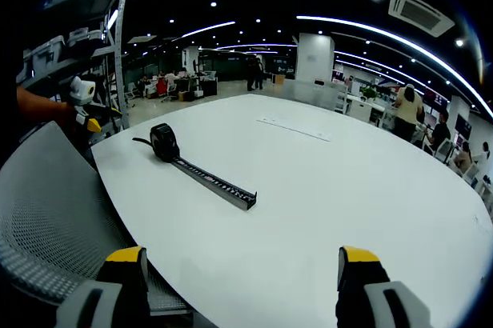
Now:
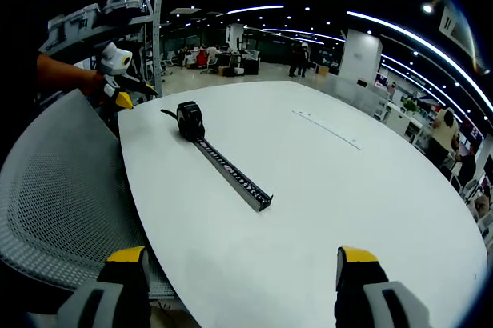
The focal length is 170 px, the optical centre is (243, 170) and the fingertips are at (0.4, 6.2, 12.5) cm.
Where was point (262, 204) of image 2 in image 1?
[249, 203]
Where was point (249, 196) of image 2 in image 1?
[234, 199]
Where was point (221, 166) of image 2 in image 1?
[201, 178]
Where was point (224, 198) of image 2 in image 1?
[211, 205]
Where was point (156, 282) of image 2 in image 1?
[163, 295]
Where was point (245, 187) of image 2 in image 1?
[229, 191]
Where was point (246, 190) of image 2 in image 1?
[231, 194]
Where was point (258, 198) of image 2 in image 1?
[243, 198]
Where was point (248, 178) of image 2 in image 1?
[230, 183]
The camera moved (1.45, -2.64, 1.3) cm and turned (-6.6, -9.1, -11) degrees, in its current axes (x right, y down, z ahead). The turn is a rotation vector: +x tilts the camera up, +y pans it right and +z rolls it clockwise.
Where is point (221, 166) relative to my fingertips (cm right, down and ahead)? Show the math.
Same point in image 1: (201, 178)
Lens distortion: small
With the camera's turn undone = (201, 178) rotated by (6.6, 9.1, 11) degrees = (230, 153)
Shift in y = 153 - 166 = -13 px
Pixels from centre = 153 - 170 = -17 px
Depth = (focal length * move down - pixels from centre * move ahead) / shift = (170 * (-2.64) - (-17) * 1.3) / (-13) = (-448.8 - (-22.1)) / (-13) = -426.7 / (-13) = 32.8 cm
Right of the camera ≈ -4.4 cm
Down from the camera ≈ -0.9 cm
Offset = (right, down, depth) - fingertips = (-4.4, -0.9, 32.8) - (0.4, 6.2, 12.5) = (-4.8, -7.1, 20.3) cm
Between the fingers? no
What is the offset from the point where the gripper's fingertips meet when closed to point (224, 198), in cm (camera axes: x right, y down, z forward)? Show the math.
Same point in image 1: (211, 205)
Lens distortion: small
With the camera's turn undone = (211, 205) rotated by (6.6, 9.1, 11) degrees = (234, 181)
Shift in y = 181 - 198 = -17 px
Pixels from centre = 181 - 170 = 11 px
Depth = (focal length * move down - pixels from centre * move ahead) / shift = (170 * (-2.64) - 11 * 1.3) / (-17) = (-448.8 - 14.3) / (-17) = -463.1 / (-17) = 27.2 cm
Right of the camera = (x - centre x) * depth / focal length = (224 - 243) * 27.2 / 170 = -3.0 cm
Down from the camera = (y - centre y) * depth / focal length = (198 - 170) * 27.2 / 170 = 4.5 cm
Offset = (right, down, depth) - fingertips = (-3.0, 4.5, 27.2) - (0.4, 6.2, 12.5) = (-3.4, -1.7, 14.7) cm
Between the fingers? no
